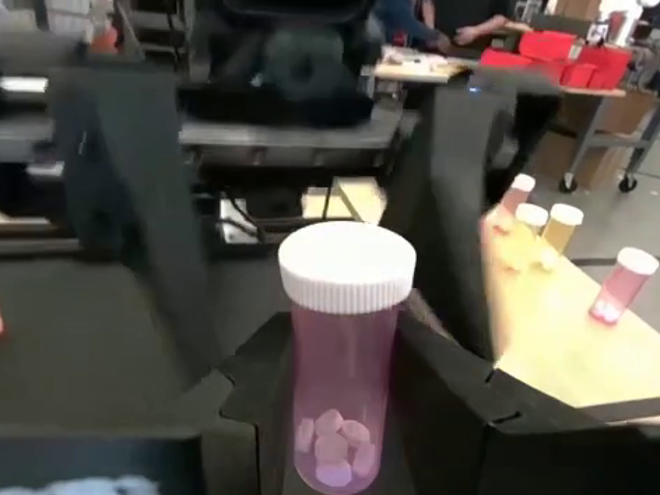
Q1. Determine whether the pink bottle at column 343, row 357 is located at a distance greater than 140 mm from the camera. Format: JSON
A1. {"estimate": false}

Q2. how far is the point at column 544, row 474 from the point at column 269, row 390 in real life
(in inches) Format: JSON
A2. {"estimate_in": 1.4}

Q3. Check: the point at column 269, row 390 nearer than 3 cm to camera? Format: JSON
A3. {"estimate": false}

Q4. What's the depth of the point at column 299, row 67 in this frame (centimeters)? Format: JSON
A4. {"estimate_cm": 14.4}

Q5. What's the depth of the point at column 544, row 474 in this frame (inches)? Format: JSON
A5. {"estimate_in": 1.9}

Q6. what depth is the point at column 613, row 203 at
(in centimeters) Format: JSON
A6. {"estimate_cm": 340.5}

